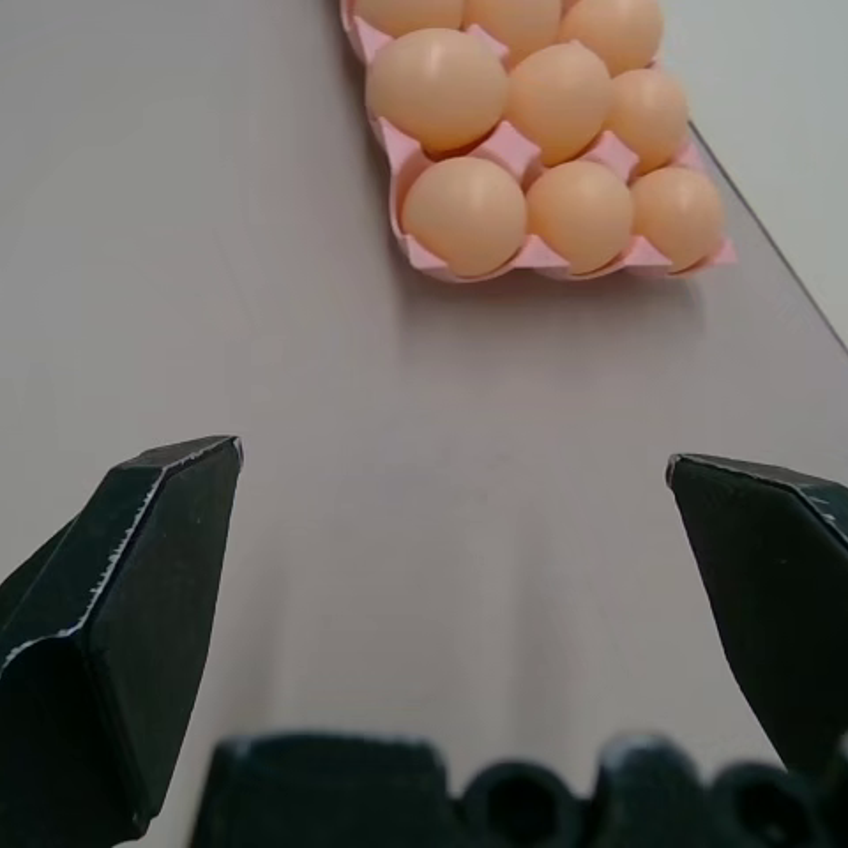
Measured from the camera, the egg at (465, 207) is 22.0 centimeters away.
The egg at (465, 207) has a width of 4.0 centimeters.
